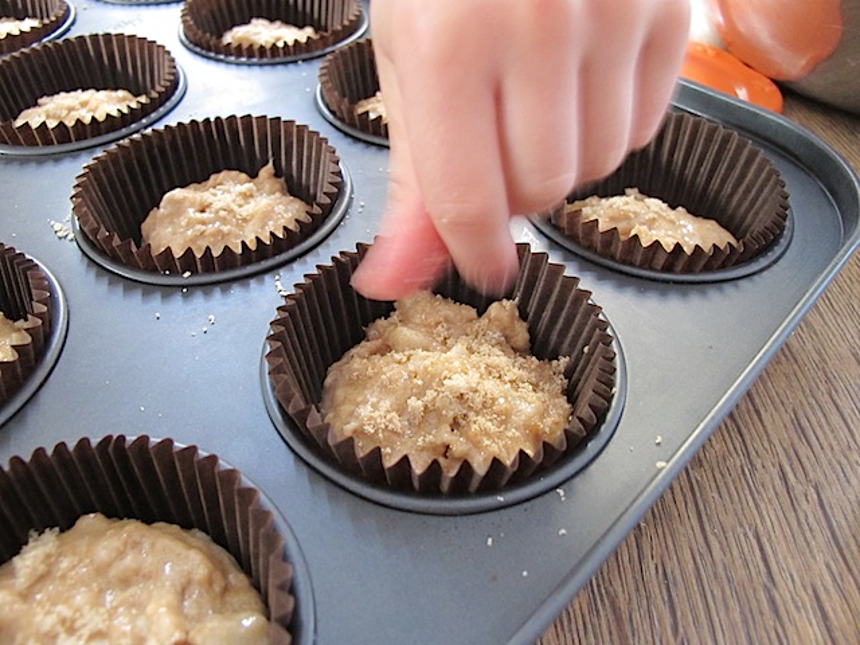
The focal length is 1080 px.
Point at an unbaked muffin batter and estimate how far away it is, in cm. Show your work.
Position in the image: (448, 386)
Edges: (327, 383), (563, 391)
Apparent size = √((563 − 327)² + (391 − 383)²) = 236 px
Real size ≈ 4.7 cm
Distance from the camera = focal length × real size / apparent size = 1080 × 4.7 / 236 = 21.5 cm
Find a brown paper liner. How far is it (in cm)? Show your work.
Position in the image: (347, 320)
Edges: (269, 366), (613, 363)
Apparent size = √((613 − 269)² + (366 − 363)²) = 344 px
Real size ≈ 7.1 cm
Distance from the camera = focal length × real size / apparent size = 1080 × 7.1 / 344 = 22.3 cm
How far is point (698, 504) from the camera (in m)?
0.21
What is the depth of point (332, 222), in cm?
24.5
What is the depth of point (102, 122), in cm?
26.8
